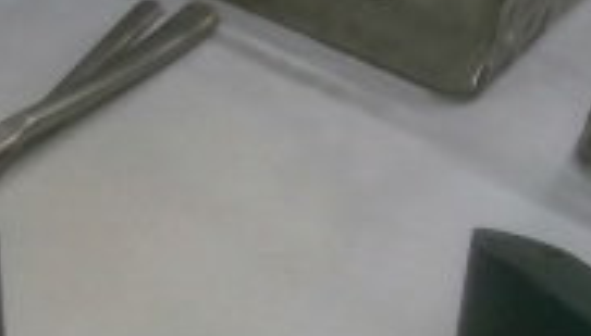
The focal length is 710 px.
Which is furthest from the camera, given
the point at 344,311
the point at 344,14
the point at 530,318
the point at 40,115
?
the point at 344,14

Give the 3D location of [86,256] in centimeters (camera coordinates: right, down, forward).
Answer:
(-6.8, 2.9, 22.2)

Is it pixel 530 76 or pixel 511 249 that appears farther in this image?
pixel 530 76

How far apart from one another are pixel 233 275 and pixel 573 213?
0.361ft

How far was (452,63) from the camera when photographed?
27.1cm

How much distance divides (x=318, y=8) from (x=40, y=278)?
15.4 centimetres

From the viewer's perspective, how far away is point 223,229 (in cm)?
23.2

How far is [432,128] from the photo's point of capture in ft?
0.890

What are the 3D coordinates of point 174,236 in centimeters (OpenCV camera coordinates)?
(-4.0, 2.3, 23.0)

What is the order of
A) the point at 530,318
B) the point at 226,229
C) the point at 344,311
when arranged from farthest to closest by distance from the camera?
the point at 226,229 → the point at 344,311 → the point at 530,318

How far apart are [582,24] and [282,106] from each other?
0.132 m

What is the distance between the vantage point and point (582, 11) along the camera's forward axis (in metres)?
0.327

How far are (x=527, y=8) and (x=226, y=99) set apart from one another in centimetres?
11.3

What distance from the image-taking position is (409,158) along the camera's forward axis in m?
0.260

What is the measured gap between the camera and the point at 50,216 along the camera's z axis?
23.3 centimetres

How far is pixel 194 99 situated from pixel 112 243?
0.078m

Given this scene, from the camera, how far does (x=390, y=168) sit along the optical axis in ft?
0.840

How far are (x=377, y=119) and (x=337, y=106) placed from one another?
0.62 inches

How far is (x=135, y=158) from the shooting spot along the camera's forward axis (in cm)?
25.6

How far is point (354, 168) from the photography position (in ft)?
0.838

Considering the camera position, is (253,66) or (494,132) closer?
(494,132)

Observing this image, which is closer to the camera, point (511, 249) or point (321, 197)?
point (511, 249)

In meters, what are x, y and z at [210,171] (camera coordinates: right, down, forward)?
(-0.031, 0.001, 0.252)
